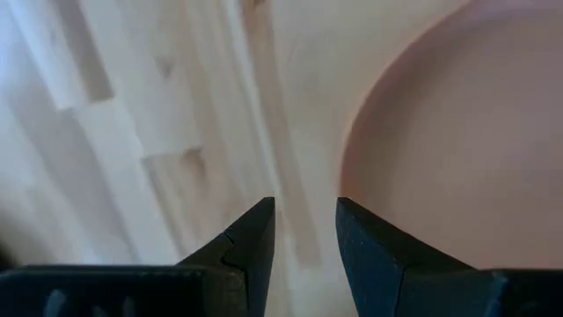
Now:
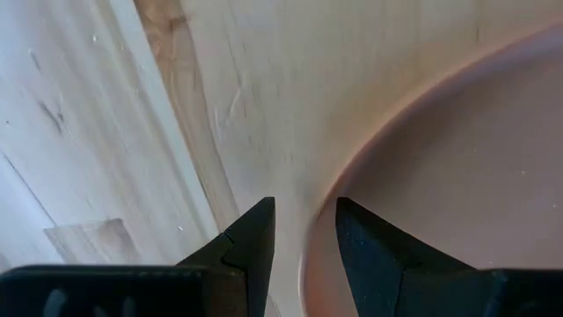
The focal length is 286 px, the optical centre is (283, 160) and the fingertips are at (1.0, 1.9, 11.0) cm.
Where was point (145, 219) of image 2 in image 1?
[219, 150]
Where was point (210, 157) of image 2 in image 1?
[274, 100]
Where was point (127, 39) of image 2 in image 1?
[227, 14]
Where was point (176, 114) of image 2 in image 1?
[252, 68]
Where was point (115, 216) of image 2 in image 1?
[196, 146]
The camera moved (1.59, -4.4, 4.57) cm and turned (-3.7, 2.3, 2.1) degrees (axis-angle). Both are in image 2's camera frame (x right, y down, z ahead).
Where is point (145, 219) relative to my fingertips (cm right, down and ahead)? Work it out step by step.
Match in image 1: (219, 150)
Lens distortion: small
With the camera's turn undone = (219, 150) rotated by (3.7, -2.3, -2.1) degrees = (206, 134)
Parallax in y = 134 - 219 = -85 px
Pixels from centre = 134 - 160 = -26 px
Depth = (focal length × move down - pixels from centre × move ahead) / parallax = (286 × (-4.4) - (-26) × 4.57) / (-85) = (-1258.4 - (-118.82)) / (-85) = -1139.58 / (-85) = 13.4 cm
Right of the camera = (x - centre x) × depth / focal length = (145 - 283) × 13.4 / 286 = -6.5 cm
Down from the camera = (y - centre y) × depth / focal length = (219 - 160) × 13.4 / 286 = 2.8 cm
Offset = (right, down, depth) - fingertips = (-6.5, 2.8, 13.4) - (1.0, 1.9, 11.0) = (-7.5, 0.9, 2.4) cm
Is that point where the fingertips would close? no
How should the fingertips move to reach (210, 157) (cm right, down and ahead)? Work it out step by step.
Match in image 1: (274, 100)
Lens distortion: small
With the camera's turn undone = (274, 100) rotated by (3.7, -2.3, -2.1) degrees = (260, 81)
Parallax in y = 81 - 157 = -76 px
Pixels from centre = 81 - 160 = -79 px
Depth = (focal length × move down - pixels from centre × move ahead) / parallax = (286 × (-4.4) - (-79) × 4.57) / (-76) = (-1258.4 - (-361.03)) / (-76) = -897.37 / (-76) = 11.8 cm
Right of the camera = (x - centre x) × depth / focal length = (210 - 283) × 11.8 / 286 = -3.0 cm
Down from the camera = (y - centre y) × depth / focal length = (157 - 160) × 11.8 / 286 = -0.1 cm
Offset = (right, down, depth) - fingertips = (-3.0, -0.1, 11.8) - (1.0, 1.9, 11.0) = (-4.0, -2.0, 0.8) cm
Is that point where the fingertips would close? maybe
